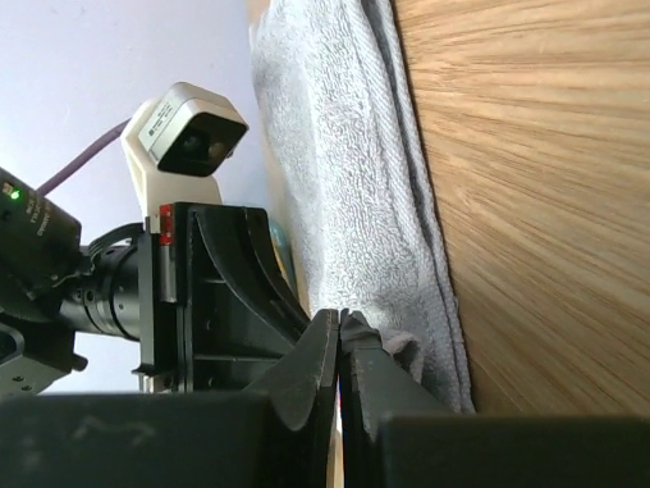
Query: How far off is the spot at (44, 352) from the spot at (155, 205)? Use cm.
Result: About 13.2 centimeters
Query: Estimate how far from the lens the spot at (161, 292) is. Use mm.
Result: About 257 millimeters
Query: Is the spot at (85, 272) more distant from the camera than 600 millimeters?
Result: No
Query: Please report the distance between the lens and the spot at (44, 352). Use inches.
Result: About 12.3 inches
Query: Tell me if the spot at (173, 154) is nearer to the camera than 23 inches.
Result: Yes
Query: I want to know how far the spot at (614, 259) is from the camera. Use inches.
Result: About 2.9 inches
